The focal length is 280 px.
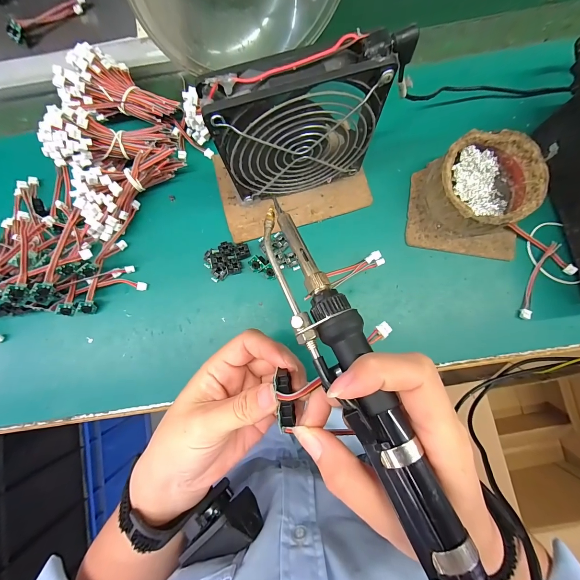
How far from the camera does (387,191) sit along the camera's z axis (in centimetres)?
27.9

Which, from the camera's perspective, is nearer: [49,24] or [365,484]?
[365,484]

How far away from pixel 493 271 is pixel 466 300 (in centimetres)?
3.9

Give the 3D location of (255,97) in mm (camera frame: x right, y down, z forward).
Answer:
(-20, -112, 161)

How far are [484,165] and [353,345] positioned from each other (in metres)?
0.246

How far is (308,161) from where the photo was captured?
0.761ft

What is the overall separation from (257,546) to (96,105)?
1.327ft

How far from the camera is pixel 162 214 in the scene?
0.937 ft

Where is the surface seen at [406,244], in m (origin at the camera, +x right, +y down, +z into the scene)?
(0.114, -0.045, 0.269)

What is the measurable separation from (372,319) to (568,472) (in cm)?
112.8

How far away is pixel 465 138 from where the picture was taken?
23.5 cm

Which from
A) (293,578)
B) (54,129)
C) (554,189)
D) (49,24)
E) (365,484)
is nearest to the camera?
(365,484)

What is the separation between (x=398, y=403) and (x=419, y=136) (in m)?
0.282

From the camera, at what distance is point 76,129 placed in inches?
9.52

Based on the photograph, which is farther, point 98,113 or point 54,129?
point 98,113

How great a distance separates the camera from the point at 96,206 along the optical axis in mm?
255

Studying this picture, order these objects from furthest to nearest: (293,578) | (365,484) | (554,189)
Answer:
(554,189) > (293,578) > (365,484)

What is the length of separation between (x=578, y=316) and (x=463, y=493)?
246 millimetres

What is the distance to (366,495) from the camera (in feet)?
0.395

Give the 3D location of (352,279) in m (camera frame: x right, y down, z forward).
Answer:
(0.060, -0.010, 0.269)

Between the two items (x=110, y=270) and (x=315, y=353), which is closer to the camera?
(x=315, y=353)

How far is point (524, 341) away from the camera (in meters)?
0.256

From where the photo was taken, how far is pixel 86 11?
324 millimetres
